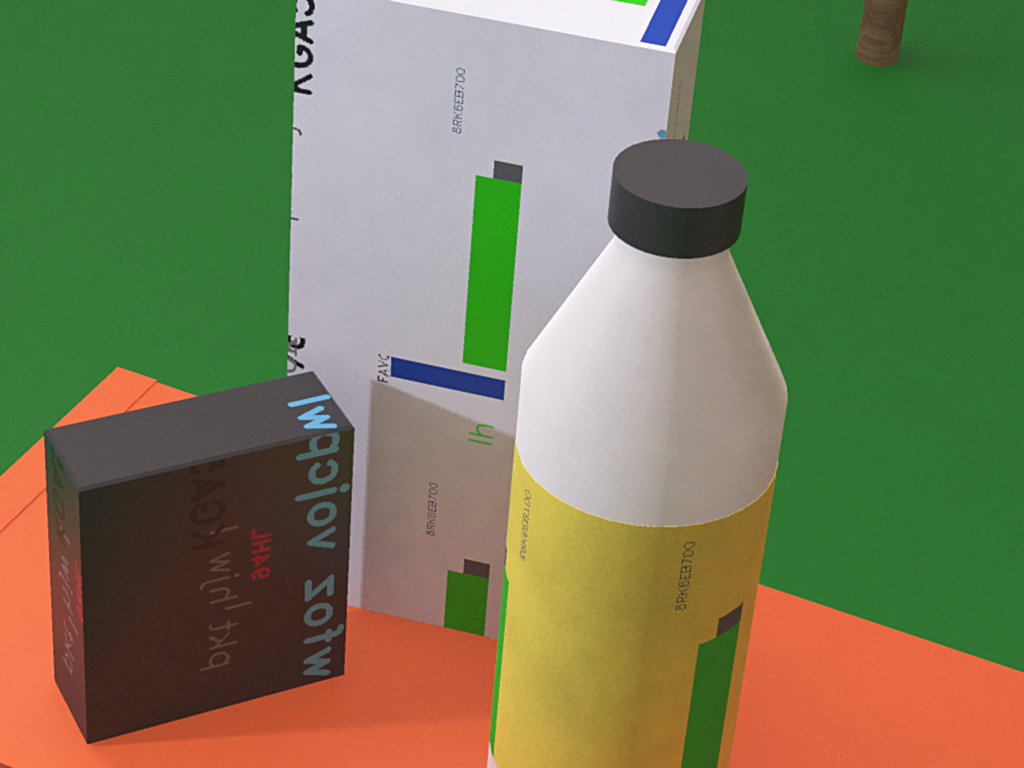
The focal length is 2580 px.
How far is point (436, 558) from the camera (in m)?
0.71
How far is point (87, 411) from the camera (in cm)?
79.4
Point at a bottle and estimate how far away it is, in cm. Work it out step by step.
Position in the image: (640, 487)
Opposite edges: (515, 447), (776, 470)
Size in the image = √((776 - 515)² + (470 - 447)²) = 262 px
Physical size ≈ 6.1 cm
Distance from the camera = focal length × physical size / size in the image = 2580 × 6.1 / 262 = 60.1 cm
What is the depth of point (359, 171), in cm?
64.7
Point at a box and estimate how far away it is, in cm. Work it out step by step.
Position in the image: (198, 553)
Opposite edges: (50, 590), (350, 524)
Size in the image = √((350 - 50)² + (590 - 524)²) = 307 px
Physical size ≈ 8.0 cm
Distance from the camera = focal length × physical size / size in the image = 2580 × 8.0 / 307 = 67.2 cm
